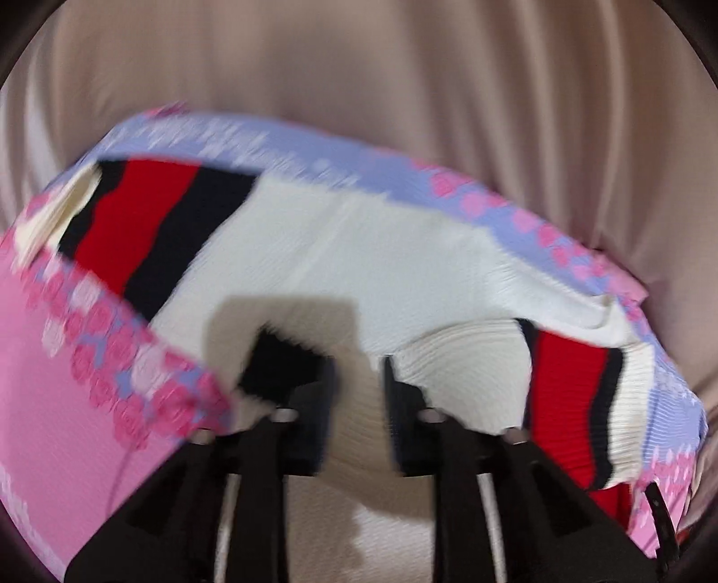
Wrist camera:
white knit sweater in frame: yes
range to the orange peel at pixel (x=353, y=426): not visible
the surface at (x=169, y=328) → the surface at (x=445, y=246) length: 21.3 cm
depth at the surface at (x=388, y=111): 29.0 cm
